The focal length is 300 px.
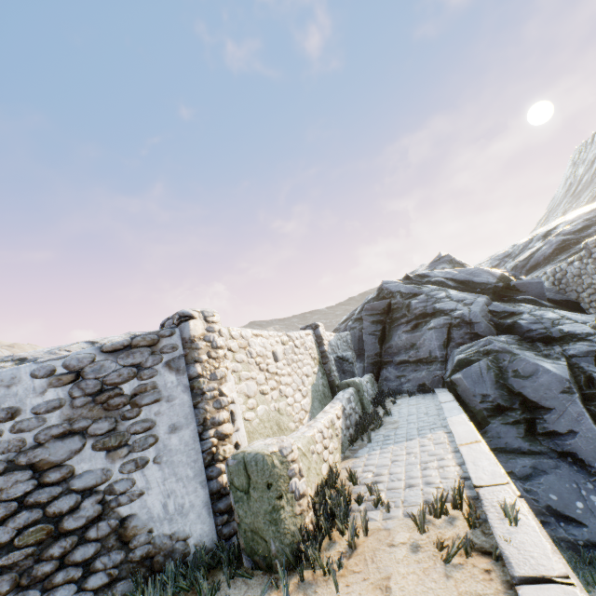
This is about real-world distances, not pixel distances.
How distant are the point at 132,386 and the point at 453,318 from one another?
9697mm

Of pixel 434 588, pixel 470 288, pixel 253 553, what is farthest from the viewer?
pixel 470 288

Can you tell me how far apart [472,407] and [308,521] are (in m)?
6.84

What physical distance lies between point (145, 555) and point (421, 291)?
1157 centimetres

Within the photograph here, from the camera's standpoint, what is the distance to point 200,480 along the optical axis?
3.81 m

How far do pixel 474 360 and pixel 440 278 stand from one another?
4.58 m

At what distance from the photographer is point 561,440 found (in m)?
7.15

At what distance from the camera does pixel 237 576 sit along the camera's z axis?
3.27 metres

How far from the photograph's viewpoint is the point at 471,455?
4285mm

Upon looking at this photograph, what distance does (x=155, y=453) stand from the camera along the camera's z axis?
3791 mm

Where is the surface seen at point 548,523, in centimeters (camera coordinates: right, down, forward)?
(561, 504, 666)

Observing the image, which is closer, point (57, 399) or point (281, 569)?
point (281, 569)

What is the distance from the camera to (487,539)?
2795mm

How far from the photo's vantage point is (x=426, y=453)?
5.11 m

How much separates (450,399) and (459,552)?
5737 mm

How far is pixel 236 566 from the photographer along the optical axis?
3.28 m

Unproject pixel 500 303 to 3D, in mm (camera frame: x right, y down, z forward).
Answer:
(7179, 182, 10562)

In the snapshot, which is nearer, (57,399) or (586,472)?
(57,399)

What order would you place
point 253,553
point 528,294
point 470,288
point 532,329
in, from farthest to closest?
point 470,288 > point 528,294 > point 532,329 > point 253,553

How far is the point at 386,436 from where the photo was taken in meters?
6.70

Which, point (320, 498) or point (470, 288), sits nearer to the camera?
point (320, 498)

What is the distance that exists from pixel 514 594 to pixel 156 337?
4.39m

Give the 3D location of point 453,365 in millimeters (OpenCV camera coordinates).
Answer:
(4842, 2096, 9250)
